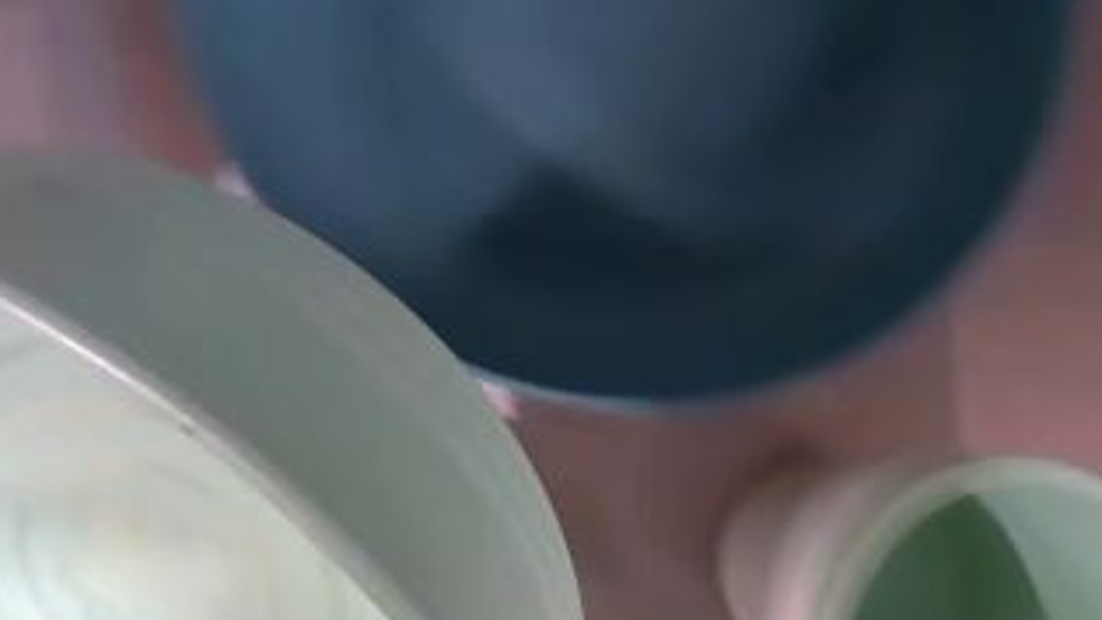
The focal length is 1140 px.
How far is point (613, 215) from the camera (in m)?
0.300
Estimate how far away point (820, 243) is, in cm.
28.8
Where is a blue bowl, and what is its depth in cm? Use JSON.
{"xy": [631, 12], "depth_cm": 29.7}
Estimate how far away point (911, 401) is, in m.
0.343
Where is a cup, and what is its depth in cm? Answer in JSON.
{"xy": [963, 604], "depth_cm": 28.9}
